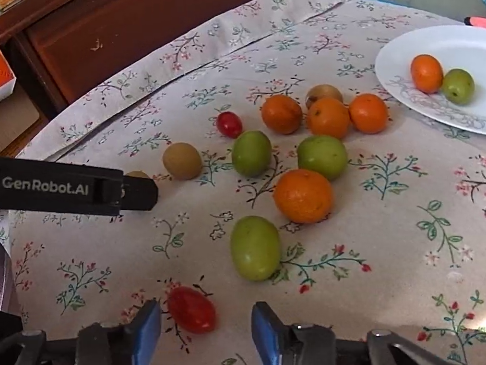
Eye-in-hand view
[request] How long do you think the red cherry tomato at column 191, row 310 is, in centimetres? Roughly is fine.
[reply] 3 centimetres.
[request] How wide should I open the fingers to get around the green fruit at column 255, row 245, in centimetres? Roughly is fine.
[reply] 3 centimetres.
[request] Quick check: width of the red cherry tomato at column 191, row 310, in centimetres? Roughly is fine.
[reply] 2 centimetres.
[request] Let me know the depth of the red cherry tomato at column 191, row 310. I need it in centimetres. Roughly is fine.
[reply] 18 centimetres.
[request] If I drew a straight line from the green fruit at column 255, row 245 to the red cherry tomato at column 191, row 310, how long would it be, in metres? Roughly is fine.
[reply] 0.05 metres.
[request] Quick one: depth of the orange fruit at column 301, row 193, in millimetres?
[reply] 196 millimetres.
